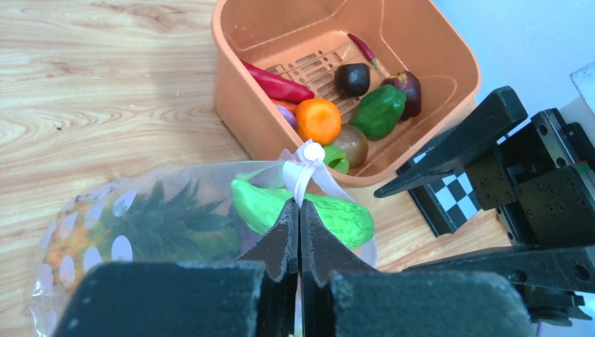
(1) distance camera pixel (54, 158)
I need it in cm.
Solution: approx. 36.2 cm
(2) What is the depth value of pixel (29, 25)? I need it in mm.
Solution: approx. 404 mm
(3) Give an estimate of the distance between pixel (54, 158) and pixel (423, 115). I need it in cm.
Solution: approx. 55.4 cm
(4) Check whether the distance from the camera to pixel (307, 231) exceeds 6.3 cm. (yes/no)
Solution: yes
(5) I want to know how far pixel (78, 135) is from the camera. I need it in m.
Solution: approx. 0.380 m
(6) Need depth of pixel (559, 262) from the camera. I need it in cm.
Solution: approx. 15.2 cm
